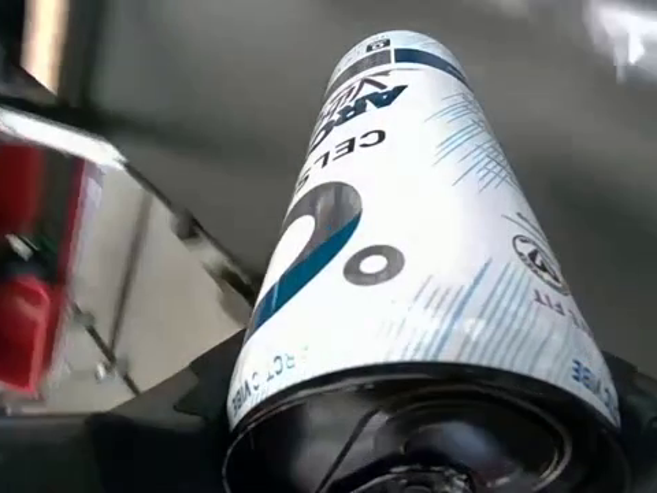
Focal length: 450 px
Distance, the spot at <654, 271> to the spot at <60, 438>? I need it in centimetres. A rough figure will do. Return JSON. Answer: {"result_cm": 29}
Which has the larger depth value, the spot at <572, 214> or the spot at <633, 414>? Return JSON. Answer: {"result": "spot at <572, 214>"}
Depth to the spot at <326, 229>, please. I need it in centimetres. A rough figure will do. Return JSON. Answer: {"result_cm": 8}
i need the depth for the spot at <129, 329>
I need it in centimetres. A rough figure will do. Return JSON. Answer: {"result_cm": 64}
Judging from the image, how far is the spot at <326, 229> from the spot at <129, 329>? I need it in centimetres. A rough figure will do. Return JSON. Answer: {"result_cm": 64}
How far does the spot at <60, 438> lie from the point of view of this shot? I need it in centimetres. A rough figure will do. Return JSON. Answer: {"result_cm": 4}
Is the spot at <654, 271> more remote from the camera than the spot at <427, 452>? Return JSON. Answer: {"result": true}
